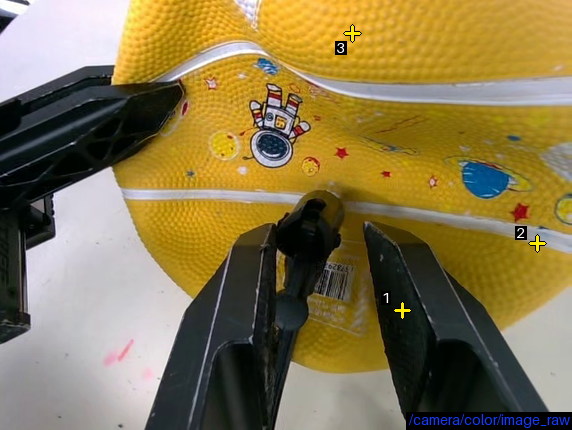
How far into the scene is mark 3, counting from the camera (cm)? Mark 3 sits about 7.2 cm away.
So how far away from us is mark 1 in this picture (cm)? Roughly 7.3 cm from the viewpoint.
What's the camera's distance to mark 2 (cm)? Approximately 9.1 cm.
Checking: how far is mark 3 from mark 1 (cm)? 5.8 cm
